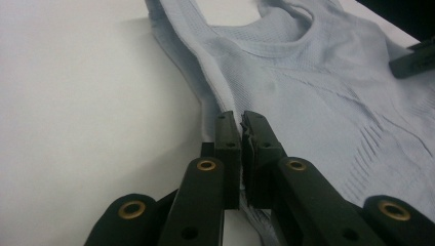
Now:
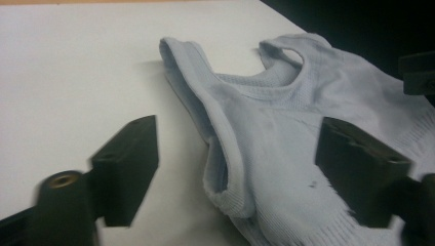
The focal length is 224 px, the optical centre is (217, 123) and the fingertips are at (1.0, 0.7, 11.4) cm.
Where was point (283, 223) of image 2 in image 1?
[294, 148]
